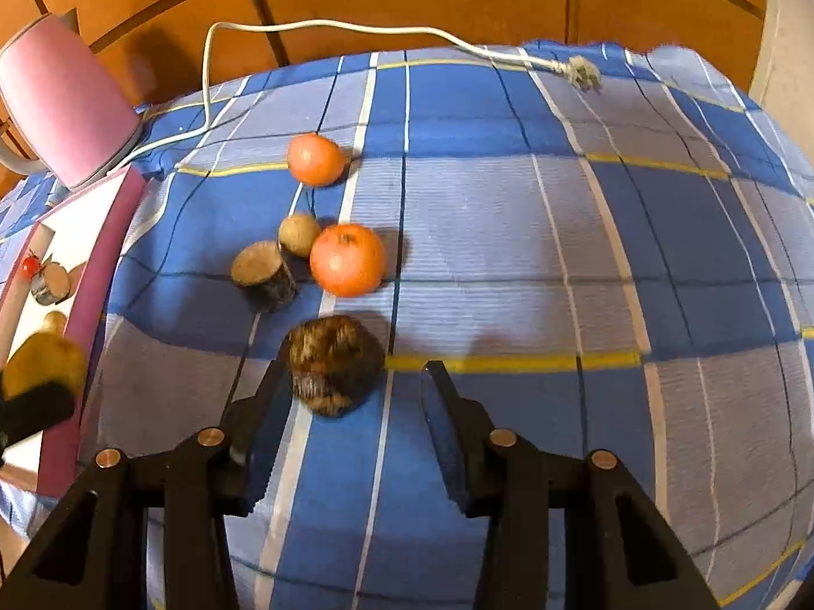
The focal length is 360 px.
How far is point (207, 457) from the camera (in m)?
0.066
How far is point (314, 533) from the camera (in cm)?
12.0
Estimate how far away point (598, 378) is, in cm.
13.5
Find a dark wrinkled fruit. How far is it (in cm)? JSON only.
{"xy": [335, 359], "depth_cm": 14.7}
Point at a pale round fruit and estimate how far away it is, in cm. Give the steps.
Position in the image: (300, 229)
Endpoints: (289, 251), (308, 212)
Apparent size = √((308 - 289)² + (251 - 212)²) = 43 px
Real size ≈ 2.6 cm
Depth = focal length × real size / apparent size = 360 × 2.6 / 43 = 21.8 cm
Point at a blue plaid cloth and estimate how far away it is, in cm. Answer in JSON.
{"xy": [609, 263], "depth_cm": 16.6}
